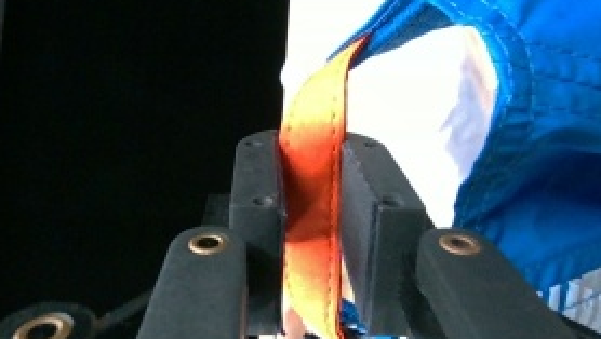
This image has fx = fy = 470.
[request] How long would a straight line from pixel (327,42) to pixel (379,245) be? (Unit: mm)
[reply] 615 millimetres
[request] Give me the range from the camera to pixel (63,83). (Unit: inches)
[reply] 43.0 inches
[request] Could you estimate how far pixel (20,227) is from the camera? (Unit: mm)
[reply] 1057 millimetres
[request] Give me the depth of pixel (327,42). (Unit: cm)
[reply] 66.3 centimetres
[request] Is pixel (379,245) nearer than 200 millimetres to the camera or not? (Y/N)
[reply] Y
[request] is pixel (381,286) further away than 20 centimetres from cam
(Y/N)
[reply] N
